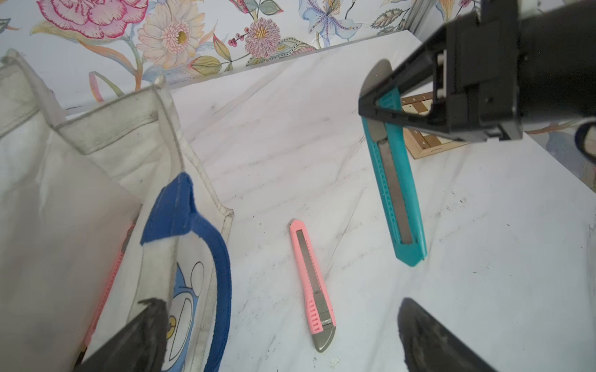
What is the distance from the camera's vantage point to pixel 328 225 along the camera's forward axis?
0.38 meters

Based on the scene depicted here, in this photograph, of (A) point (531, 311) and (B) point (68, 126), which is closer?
(B) point (68, 126)

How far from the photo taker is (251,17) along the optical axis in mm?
489

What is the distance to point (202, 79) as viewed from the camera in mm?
503

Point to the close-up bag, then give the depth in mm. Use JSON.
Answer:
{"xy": [25, 248], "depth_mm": 184}

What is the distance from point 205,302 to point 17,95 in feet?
0.86

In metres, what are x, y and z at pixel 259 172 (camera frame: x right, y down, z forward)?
(-0.068, -0.023, 0.405)

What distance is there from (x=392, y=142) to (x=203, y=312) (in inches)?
11.36

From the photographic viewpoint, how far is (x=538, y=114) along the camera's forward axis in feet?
0.41

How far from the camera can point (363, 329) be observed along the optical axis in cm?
31.8

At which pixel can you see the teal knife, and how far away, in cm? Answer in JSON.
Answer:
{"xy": [397, 194], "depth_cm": 20.2}

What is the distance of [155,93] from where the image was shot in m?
0.15

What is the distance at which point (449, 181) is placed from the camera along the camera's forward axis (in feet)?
1.47

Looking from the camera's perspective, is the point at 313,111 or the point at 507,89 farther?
the point at 313,111

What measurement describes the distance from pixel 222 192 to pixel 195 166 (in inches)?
5.24

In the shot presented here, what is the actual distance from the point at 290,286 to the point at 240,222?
11.4 cm

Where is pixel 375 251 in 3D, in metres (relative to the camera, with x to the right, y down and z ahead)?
(0.117, 0.093, 0.369)

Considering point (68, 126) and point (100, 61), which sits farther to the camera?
point (100, 61)

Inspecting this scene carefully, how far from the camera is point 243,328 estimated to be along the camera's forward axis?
29.9 centimetres
